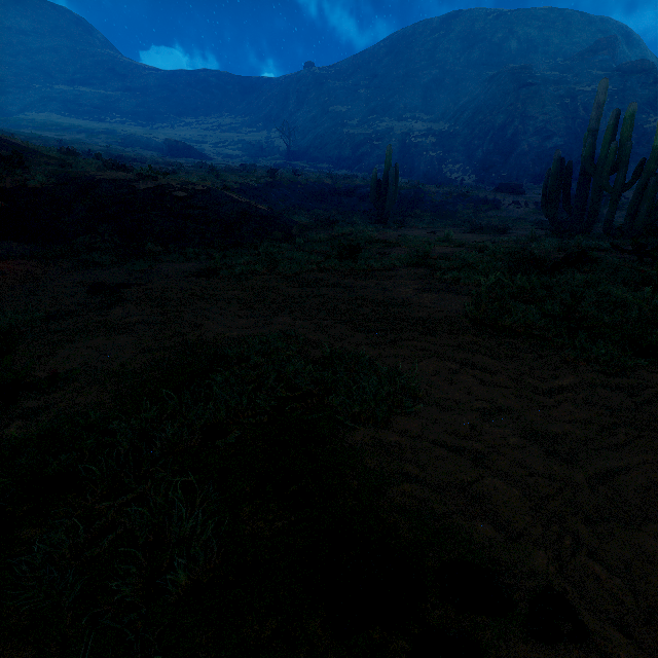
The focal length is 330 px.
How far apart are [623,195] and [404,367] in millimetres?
30861

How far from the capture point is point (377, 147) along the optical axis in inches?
1978

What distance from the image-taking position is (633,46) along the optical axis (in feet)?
210

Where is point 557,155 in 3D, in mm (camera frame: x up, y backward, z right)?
(6891, -13086, 9099)

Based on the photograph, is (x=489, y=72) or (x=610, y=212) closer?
(x=610, y=212)

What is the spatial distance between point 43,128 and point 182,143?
27.5 meters

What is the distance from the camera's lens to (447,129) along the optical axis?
50.5m

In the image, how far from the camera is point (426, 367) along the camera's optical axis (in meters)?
2.55

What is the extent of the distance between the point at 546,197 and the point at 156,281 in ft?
52.1

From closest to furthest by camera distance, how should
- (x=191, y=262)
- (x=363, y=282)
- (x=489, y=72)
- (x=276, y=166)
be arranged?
1. (x=363, y=282)
2. (x=191, y=262)
3. (x=276, y=166)
4. (x=489, y=72)

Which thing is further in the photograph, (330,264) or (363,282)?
(330,264)

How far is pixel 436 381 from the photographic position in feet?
7.61

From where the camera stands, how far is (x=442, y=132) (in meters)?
50.0

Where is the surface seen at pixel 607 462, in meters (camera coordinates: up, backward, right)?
(-0.63, -1.57, 1.32)

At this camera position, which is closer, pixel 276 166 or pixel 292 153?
pixel 276 166

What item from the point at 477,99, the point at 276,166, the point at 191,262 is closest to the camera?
the point at 191,262

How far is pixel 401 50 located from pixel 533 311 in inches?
3740

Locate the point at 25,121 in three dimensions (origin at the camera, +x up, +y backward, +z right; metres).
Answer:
(35.22, -55.94, -51.65)

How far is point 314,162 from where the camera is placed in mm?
55031

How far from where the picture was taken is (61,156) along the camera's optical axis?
13227 millimetres

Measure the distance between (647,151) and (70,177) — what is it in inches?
1903

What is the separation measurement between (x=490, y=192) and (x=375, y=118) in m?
41.8

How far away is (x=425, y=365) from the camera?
258 cm
